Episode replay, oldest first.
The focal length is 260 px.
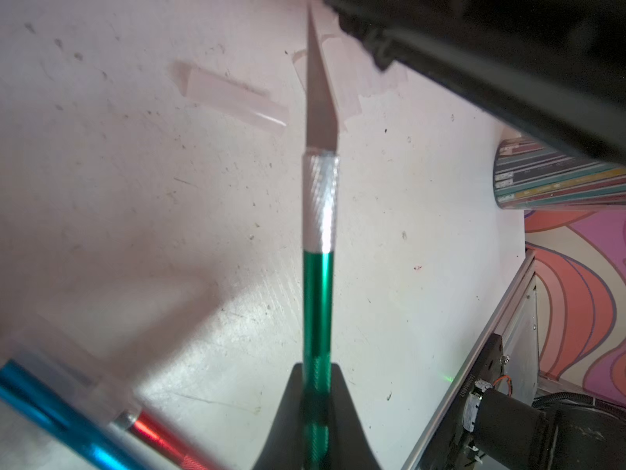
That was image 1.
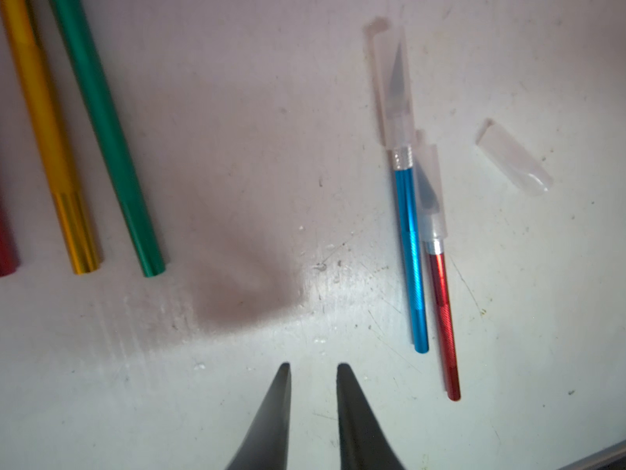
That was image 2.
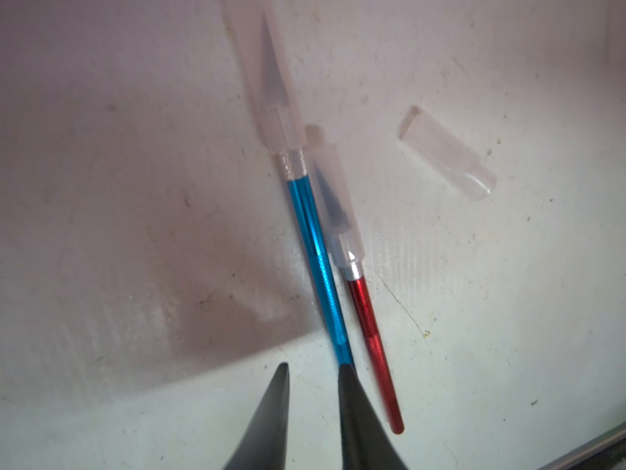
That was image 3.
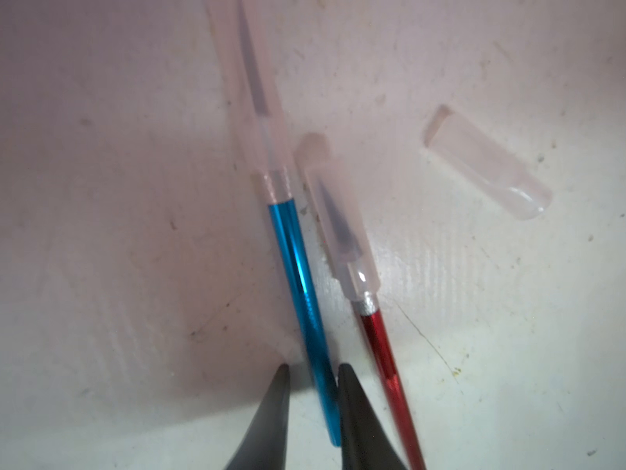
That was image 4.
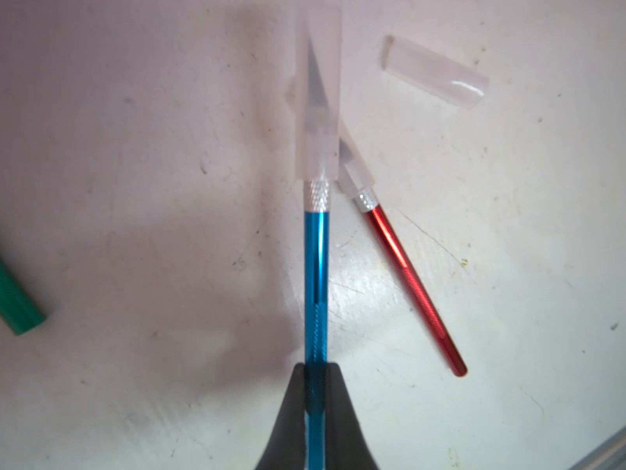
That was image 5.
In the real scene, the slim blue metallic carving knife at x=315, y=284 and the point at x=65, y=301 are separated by 9 centimeters, point to point.
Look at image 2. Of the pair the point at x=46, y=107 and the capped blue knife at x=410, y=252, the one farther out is the capped blue knife at x=410, y=252.
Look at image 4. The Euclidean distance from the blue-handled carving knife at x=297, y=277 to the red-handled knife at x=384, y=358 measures 5 centimeters.
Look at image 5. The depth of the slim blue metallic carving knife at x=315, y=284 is 9 centimeters.
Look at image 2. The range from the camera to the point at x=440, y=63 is 11 centimeters.
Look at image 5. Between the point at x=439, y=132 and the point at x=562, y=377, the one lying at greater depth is the point at x=562, y=377.
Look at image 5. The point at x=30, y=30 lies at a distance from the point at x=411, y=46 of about 13 centimeters.
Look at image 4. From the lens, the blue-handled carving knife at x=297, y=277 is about 8 centimeters away.
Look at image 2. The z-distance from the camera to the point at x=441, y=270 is 13 centimeters.
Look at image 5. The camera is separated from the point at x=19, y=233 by 8 centimeters.
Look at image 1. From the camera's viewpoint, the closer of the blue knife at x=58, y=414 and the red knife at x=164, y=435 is the blue knife.
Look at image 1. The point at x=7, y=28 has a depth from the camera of 7 centimeters.
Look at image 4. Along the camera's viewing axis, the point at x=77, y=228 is 7 centimeters out.
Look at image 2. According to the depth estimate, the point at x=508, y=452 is 19 centimeters from the camera.
